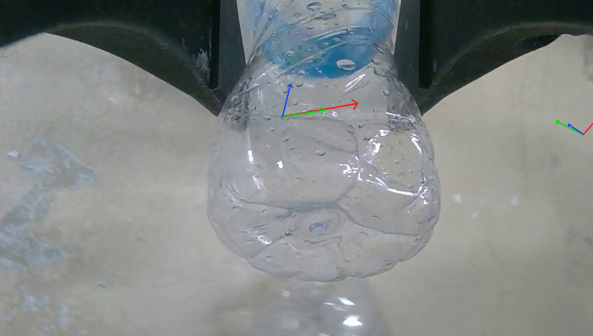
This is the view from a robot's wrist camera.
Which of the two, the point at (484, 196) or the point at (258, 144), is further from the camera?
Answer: point at (484, 196)
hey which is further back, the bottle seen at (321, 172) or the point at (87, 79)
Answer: point at (87, 79)
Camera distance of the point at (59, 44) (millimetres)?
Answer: 215
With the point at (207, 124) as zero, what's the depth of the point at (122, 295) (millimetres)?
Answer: -39
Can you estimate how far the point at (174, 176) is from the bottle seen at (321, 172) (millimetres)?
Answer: 137
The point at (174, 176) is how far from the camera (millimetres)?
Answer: 227
